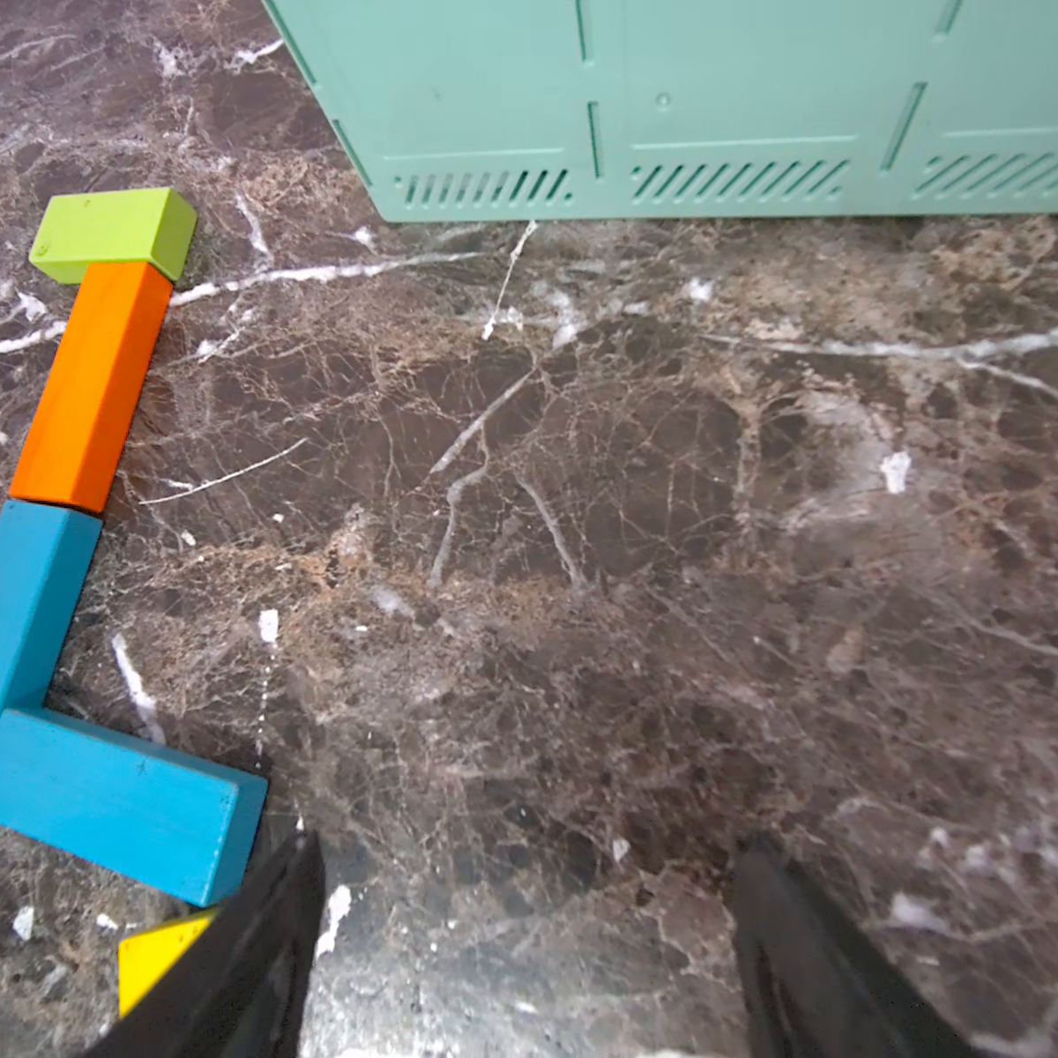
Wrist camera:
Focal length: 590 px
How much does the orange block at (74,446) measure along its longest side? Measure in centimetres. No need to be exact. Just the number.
9
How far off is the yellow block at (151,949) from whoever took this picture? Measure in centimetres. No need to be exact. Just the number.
16
